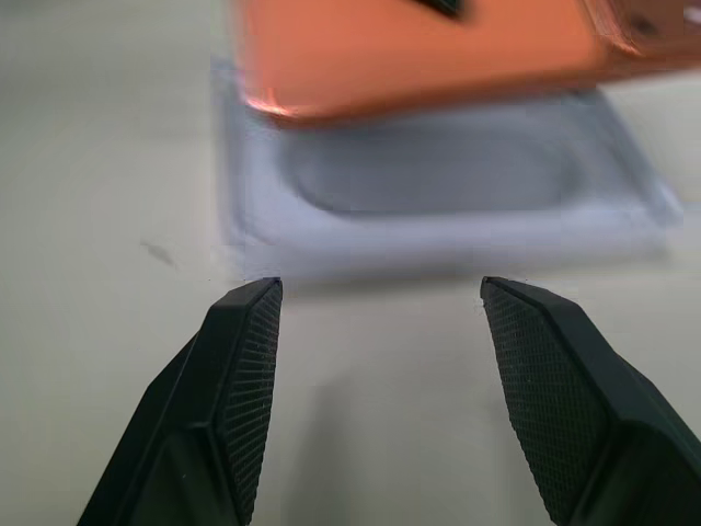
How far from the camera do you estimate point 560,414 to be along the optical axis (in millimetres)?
67

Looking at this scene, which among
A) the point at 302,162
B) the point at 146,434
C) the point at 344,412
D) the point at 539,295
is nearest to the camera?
the point at 146,434

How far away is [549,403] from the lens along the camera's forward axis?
70mm

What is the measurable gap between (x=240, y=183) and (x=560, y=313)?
12.8cm

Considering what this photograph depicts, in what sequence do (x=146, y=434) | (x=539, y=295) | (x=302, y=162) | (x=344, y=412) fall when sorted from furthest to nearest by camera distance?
(x=302, y=162), (x=344, y=412), (x=539, y=295), (x=146, y=434)

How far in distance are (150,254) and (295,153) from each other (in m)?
0.07

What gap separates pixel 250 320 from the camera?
0.07 metres

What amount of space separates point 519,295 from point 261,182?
0.377 feet

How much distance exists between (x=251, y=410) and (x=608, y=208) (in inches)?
6.80

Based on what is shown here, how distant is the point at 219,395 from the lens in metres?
0.06

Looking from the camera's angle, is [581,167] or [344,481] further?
[581,167]

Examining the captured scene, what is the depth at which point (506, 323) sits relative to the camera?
89 millimetres

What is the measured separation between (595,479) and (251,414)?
5.2cm

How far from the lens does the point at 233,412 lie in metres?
0.06

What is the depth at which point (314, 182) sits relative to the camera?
173mm

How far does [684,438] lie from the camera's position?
2.20 inches

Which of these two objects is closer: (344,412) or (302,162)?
(344,412)

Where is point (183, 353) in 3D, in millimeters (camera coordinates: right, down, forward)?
(-26, 14, 68)

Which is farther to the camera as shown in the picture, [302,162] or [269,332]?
[302,162]

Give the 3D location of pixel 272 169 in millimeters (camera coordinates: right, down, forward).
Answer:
(-29, -37, 173)

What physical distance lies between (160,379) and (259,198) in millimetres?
109

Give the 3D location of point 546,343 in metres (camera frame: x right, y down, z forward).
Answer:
(0.033, 0.013, 0.071)

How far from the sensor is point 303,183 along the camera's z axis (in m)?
0.17
